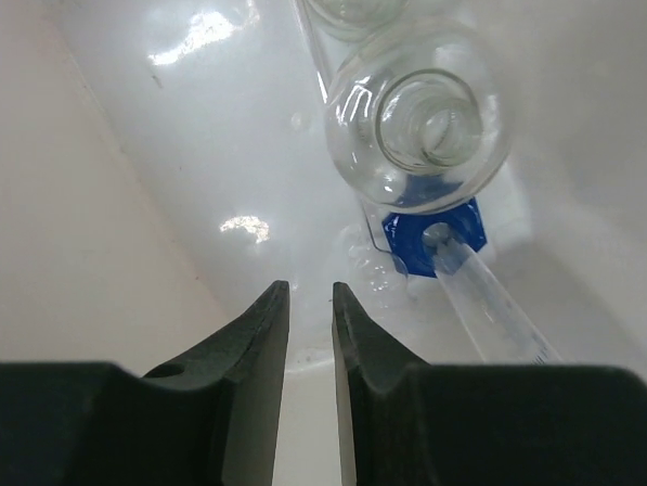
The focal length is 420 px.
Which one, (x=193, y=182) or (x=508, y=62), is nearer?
(x=508, y=62)

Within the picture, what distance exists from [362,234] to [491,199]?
0.241ft

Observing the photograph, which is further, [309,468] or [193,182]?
[193,182]

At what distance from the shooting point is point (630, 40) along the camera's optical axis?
0.11 metres

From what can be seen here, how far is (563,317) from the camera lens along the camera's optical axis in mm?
203

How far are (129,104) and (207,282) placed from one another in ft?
0.35

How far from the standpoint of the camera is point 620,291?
0.17 meters

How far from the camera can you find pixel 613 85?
0.418 ft

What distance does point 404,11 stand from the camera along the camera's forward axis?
20.0cm

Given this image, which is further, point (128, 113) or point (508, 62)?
point (128, 113)

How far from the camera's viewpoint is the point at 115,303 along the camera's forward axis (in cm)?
18.4

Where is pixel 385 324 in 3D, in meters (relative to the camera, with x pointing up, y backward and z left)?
(-0.050, -0.258, -0.038)

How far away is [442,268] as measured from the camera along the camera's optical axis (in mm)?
221

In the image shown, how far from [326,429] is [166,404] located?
199mm

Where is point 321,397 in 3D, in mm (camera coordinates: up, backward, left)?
(-93, -254, 1)

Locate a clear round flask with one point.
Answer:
(429, 124)

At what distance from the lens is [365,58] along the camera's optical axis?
0.535 ft

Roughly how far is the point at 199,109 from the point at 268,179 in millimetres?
50
